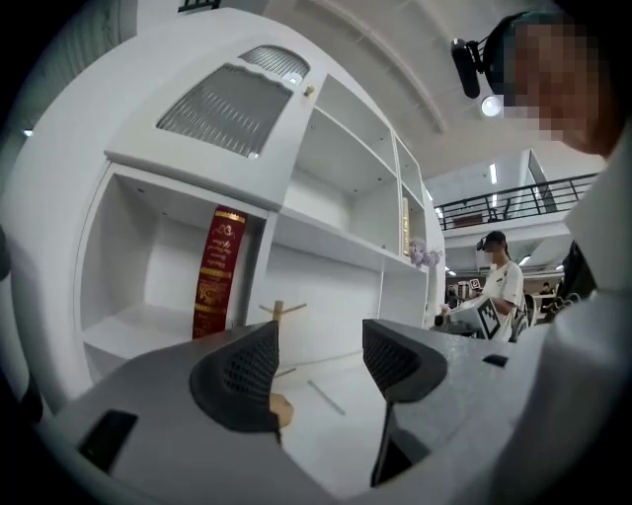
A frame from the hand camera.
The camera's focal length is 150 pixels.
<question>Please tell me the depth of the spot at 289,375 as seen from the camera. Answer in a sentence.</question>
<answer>It's roughly 42.9 cm from the lens.</answer>
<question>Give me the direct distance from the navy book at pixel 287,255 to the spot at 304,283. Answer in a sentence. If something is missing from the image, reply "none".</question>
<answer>none</answer>
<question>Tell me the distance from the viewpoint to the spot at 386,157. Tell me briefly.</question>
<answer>55.4 cm from the camera.</answer>
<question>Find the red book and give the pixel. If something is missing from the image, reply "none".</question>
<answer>217,271</answer>
